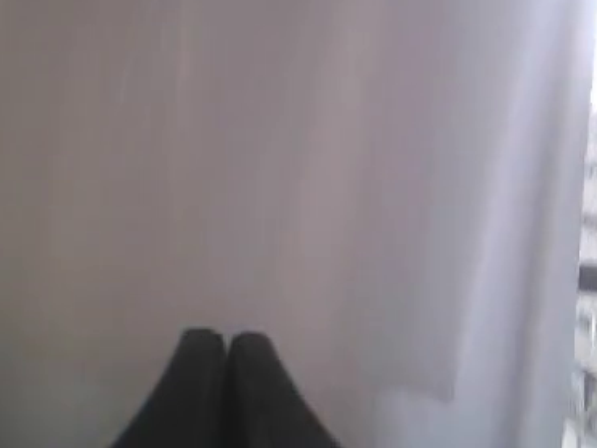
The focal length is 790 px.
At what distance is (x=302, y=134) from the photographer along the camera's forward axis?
2.553ft

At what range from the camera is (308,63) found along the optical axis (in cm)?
76.2

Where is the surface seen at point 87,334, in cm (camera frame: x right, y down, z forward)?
(-21.5, 11.3, 80.0)

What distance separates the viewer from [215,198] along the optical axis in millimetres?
784

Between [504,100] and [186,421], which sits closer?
[186,421]

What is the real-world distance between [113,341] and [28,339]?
86mm

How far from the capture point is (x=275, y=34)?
0.751 metres

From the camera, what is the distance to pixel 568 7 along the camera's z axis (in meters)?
0.784

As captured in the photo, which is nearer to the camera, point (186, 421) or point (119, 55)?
point (186, 421)

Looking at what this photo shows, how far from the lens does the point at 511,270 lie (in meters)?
0.839

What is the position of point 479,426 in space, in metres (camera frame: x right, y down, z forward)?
(0.188, 0.212, 0.877)

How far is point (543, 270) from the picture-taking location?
0.839 meters

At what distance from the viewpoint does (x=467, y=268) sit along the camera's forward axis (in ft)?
2.734

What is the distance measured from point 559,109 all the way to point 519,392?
0.295 meters

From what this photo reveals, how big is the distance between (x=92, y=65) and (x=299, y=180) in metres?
0.232

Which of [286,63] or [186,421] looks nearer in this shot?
[186,421]

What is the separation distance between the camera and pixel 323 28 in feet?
2.479

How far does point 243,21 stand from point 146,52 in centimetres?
9.7

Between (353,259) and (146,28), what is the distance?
1.017 feet

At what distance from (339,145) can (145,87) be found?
0.653 ft

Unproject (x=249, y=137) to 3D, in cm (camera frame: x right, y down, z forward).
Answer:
(-4.8, -8.5, 77.3)
